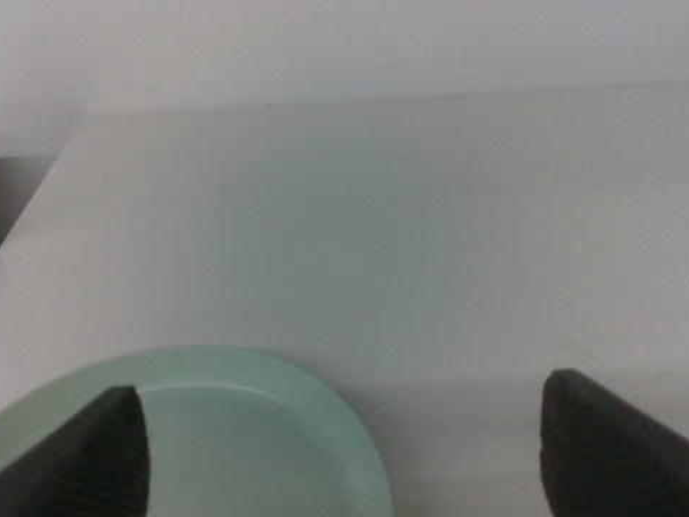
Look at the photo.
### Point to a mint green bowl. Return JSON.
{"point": [241, 430]}

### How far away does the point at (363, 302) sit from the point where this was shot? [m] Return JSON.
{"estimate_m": 0.374}

